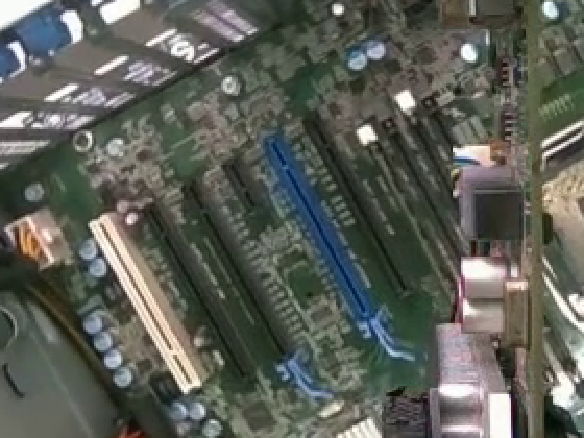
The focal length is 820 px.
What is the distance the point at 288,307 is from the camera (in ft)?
1.24

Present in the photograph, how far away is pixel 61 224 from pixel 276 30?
0.427ft

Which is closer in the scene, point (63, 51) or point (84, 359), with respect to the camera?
point (63, 51)

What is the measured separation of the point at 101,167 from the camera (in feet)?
1.27

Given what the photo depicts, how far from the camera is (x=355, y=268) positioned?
37.2 centimetres

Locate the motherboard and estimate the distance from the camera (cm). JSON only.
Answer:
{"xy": [188, 167], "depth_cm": 38.1}

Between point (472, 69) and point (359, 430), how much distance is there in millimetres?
170

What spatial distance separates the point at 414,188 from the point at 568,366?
10.6 centimetres

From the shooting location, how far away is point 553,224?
0.36 m

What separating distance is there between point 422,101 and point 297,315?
0.11m

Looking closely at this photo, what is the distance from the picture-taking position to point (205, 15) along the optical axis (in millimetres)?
294

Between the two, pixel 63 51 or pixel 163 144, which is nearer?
pixel 63 51

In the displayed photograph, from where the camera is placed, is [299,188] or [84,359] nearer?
[299,188]

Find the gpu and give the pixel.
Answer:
(524, 188)

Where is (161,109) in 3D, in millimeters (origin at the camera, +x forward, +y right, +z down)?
(381, -57, -50)

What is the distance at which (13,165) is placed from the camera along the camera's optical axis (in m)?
0.38

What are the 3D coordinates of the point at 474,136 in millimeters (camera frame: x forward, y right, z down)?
(361, 82, -37)

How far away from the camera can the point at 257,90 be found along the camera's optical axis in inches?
14.72

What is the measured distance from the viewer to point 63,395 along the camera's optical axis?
1.202 ft
